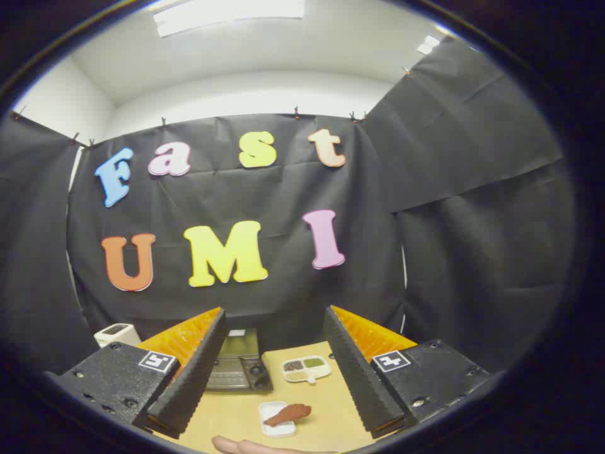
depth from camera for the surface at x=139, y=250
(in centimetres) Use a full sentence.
The camera sees the surface at x=139, y=250 at a depth of 69.6 cm.
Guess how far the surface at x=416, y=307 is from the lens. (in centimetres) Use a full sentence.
Seen from the camera, the surface at x=416, y=307 lies at a depth of 82.9 cm.
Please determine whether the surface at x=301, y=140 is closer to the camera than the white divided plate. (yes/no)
No.
